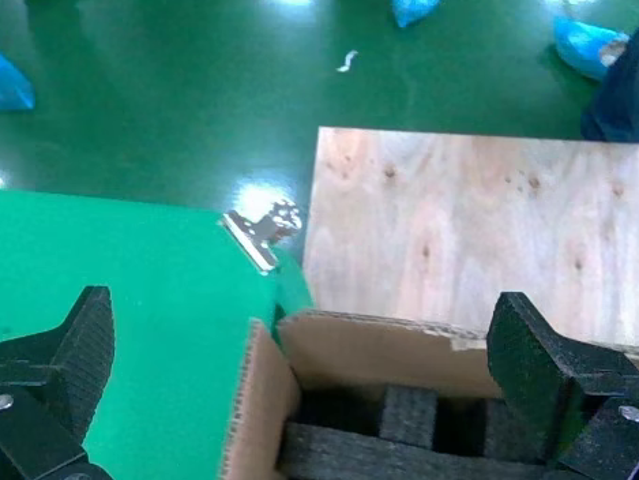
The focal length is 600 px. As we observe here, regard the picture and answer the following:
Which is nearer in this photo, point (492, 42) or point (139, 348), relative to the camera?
point (139, 348)

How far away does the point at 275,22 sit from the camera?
130.1 cm

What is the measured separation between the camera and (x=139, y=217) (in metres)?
0.592

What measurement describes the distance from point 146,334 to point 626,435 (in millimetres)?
500

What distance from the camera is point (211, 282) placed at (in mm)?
558

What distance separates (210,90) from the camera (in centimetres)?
125.9

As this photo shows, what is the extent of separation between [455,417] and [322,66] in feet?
2.915

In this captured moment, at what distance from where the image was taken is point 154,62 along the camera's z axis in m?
1.300

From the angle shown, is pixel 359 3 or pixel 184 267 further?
pixel 359 3

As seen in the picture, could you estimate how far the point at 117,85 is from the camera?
4.230ft

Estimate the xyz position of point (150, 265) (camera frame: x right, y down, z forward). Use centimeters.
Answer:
(-16.6, 2.5, 57.1)

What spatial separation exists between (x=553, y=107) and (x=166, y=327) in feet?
2.987

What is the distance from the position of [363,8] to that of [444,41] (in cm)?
18.9

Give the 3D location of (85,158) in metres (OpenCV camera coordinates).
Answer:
(-0.497, -0.172, 1.231)

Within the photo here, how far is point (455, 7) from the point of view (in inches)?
49.69

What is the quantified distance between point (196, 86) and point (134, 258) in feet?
2.549

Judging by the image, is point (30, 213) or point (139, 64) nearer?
point (30, 213)

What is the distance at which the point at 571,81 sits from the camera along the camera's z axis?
1.182m

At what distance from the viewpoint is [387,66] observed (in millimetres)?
1231

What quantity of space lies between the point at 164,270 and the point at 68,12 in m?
1.072

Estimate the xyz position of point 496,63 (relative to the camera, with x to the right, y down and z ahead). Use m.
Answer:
(0.342, -0.342, 1.209)
